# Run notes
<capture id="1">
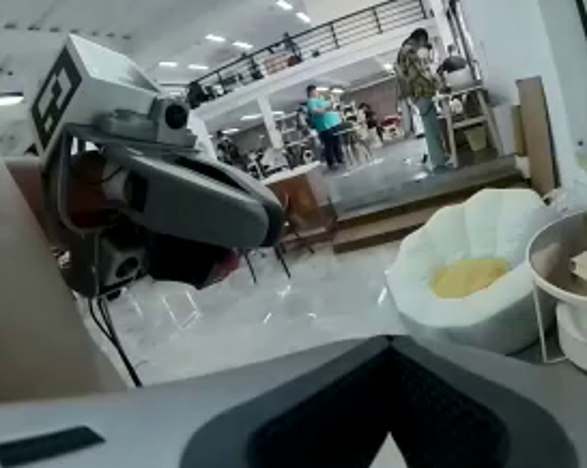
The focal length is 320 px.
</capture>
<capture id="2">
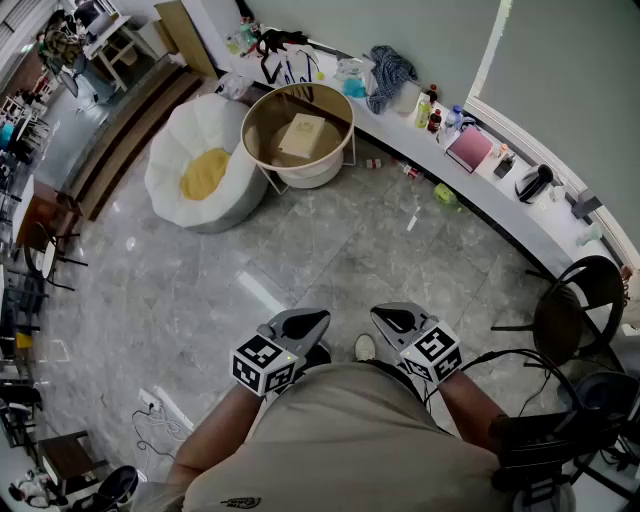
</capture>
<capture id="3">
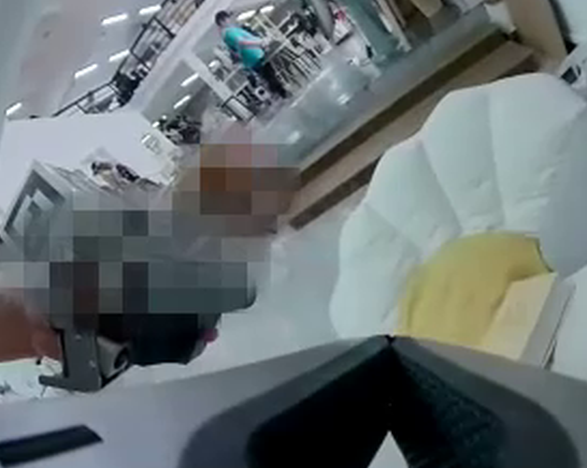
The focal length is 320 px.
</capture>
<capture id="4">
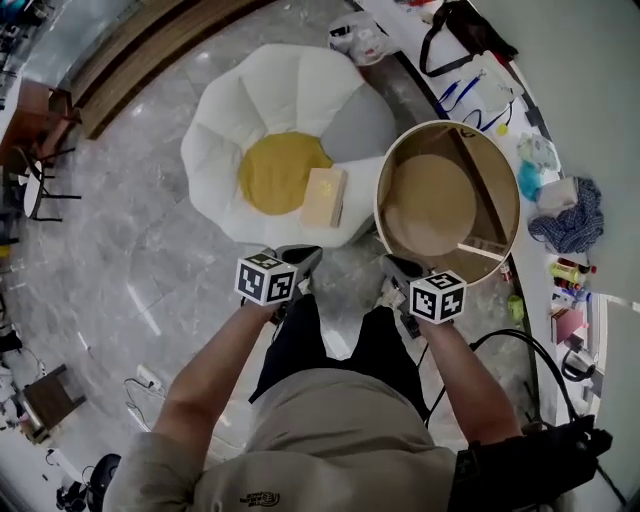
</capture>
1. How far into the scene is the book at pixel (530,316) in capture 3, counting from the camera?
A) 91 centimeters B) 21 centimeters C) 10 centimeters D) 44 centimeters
D
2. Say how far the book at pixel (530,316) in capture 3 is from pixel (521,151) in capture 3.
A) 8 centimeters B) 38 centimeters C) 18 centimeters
B
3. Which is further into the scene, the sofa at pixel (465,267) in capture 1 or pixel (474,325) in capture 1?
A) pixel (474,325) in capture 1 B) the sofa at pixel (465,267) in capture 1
B
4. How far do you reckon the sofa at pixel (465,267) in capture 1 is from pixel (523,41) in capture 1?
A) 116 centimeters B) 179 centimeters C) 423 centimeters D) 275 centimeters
B
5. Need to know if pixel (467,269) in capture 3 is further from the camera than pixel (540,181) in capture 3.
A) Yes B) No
A
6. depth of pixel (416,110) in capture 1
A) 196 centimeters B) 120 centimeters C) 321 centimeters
C
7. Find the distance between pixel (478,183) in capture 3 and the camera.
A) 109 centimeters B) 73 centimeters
B
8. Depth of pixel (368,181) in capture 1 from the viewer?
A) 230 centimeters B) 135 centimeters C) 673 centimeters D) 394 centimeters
D
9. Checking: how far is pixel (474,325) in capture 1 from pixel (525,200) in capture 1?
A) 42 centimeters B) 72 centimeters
B
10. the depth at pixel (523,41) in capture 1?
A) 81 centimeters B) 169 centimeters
B
